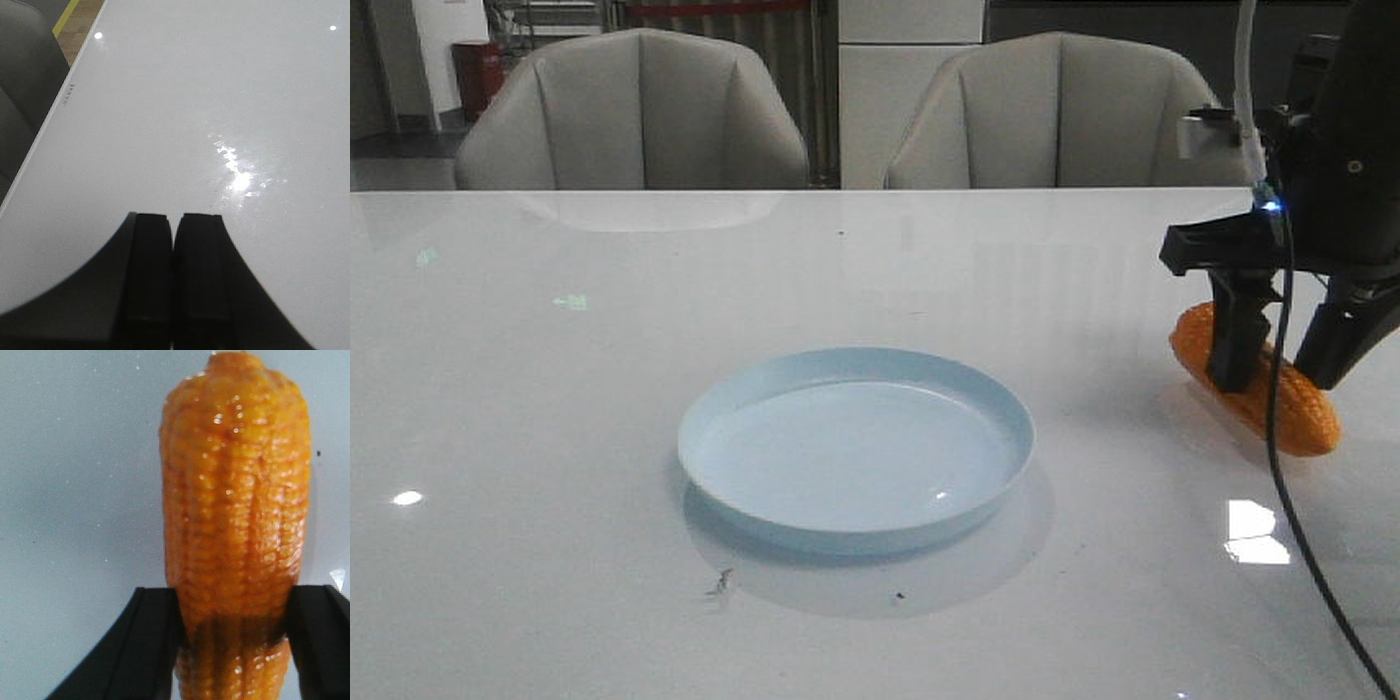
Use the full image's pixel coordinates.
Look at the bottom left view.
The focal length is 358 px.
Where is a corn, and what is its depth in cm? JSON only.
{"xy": [238, 496], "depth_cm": 8.8}
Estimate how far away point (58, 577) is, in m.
0.14
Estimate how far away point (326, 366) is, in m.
0.12
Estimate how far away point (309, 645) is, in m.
0.09
